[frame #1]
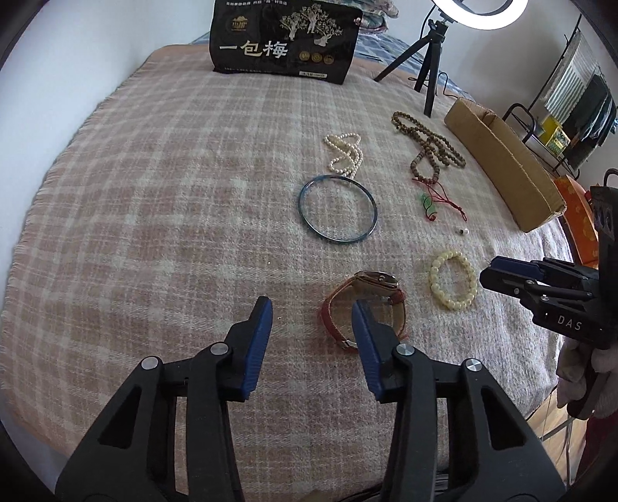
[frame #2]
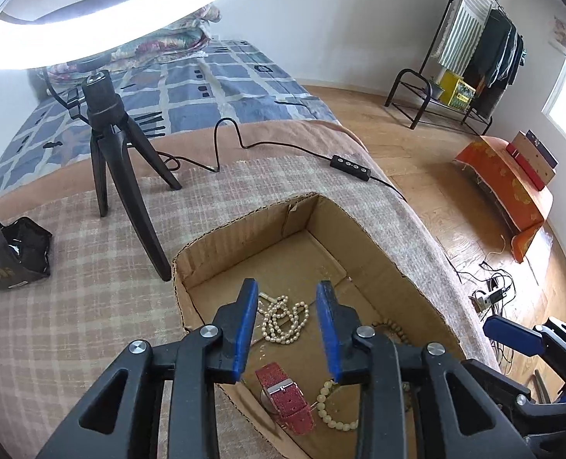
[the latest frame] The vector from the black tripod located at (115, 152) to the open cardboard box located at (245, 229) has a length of 5.3 in.
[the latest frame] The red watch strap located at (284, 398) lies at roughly 5.1 in from the camera.
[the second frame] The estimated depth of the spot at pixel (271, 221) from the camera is 9.2 in.
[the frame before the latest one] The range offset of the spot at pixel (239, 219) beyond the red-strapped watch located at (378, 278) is 1.0 in.
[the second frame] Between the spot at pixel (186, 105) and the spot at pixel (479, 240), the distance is 50.6 in.
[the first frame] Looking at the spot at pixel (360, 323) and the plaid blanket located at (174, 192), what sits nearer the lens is the spot at pixel (360, 323).
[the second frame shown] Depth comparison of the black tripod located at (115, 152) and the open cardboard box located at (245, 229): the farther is the open cardboard box.
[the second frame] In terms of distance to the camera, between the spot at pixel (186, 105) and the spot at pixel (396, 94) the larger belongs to the spot at pixel (396, 94).
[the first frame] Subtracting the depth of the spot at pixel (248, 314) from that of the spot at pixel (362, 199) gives 2.5 in.
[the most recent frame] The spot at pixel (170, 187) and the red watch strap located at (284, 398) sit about 11.0 in from each other.
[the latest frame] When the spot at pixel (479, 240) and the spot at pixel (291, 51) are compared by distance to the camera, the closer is the spot at pixel (479, 240).
